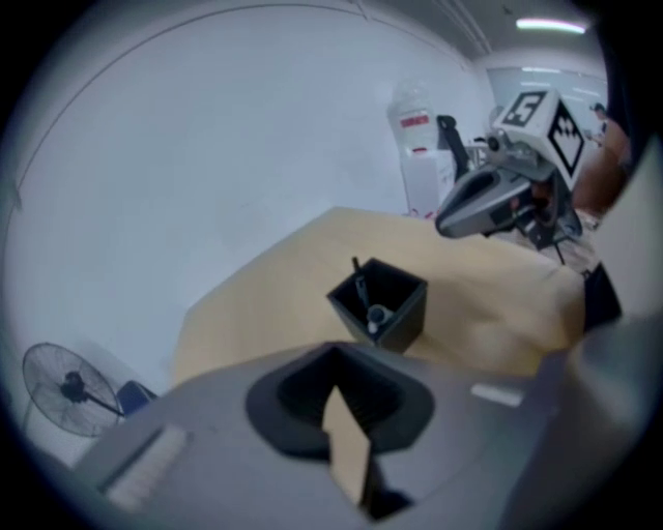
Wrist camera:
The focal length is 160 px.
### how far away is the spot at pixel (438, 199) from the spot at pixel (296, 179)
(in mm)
934

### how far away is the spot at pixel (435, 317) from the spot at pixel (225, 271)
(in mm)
838

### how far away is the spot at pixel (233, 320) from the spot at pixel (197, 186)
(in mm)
567

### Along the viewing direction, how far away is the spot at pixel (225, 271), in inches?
26.8

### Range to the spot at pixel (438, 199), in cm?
91.5

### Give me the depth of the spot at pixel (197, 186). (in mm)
490

